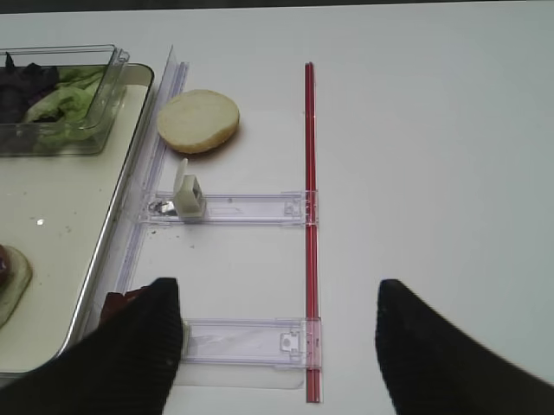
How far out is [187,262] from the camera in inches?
14.96

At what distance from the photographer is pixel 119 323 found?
0.301 ft

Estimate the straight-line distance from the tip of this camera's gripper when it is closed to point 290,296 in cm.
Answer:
24.3

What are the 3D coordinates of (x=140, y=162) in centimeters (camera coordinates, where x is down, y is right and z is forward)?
(-3.5, -14.9, 45.4)

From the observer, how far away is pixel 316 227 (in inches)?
15.56

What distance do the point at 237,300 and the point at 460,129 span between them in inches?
11.83

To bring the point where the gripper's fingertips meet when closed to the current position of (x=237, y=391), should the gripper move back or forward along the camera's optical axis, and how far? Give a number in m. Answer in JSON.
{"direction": "forward", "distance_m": 0.195}

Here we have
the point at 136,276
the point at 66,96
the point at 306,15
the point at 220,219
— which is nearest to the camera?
the point at 136,276

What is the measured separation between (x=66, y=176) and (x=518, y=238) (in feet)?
1.459

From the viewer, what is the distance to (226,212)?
0.410 meters

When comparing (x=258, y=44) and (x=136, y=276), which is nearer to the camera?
(x=136, y=276)

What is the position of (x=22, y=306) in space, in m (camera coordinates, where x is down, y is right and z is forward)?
(0.095, -0.216, 0.360)

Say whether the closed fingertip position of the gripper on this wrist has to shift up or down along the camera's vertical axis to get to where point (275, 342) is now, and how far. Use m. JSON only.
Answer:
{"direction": "down", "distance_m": 0.084}

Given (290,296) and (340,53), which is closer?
(290,296)

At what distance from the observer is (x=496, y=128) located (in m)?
0.460

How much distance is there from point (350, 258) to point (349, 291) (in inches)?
1.22

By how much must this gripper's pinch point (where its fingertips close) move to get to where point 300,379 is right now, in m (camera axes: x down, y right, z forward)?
(0.105, 0.016, 0.198)

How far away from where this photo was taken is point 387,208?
1.327 ft

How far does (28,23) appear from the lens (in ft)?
2.050

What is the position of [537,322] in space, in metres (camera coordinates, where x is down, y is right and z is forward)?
(0.101, 0.202, 0.335)

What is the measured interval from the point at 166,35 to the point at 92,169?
24.5 centimetres

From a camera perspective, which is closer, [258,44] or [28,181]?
[28,181]

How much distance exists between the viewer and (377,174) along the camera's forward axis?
43.0cm

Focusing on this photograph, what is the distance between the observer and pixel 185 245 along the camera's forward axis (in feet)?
1.281

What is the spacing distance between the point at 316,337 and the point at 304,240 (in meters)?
0.089

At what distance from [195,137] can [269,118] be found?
0.093m

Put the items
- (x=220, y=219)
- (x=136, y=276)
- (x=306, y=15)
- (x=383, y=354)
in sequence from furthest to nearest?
(x=306, y=15), (x=220, y=219), (x=136, y=276), (x=383, y=354)
